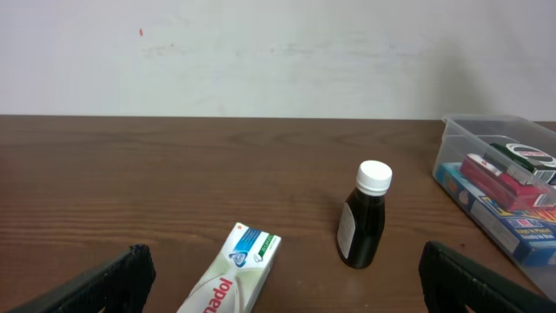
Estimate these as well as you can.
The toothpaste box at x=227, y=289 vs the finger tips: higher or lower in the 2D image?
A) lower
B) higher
A
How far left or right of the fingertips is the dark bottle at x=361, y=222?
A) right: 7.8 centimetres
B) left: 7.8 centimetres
A
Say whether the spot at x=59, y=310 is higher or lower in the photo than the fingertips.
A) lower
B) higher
A
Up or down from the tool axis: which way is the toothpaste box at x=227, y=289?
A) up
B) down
B
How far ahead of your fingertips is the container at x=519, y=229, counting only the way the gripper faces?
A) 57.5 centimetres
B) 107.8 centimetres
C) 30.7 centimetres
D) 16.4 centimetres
D
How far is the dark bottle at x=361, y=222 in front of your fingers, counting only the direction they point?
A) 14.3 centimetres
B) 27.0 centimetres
A
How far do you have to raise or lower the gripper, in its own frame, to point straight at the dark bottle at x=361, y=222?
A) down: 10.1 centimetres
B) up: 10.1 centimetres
A
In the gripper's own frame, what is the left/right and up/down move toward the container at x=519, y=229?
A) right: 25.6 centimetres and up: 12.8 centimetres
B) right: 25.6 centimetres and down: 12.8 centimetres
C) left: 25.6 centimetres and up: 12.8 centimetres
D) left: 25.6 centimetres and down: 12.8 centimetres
B
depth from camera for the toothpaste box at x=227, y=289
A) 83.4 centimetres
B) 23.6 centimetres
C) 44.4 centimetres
B
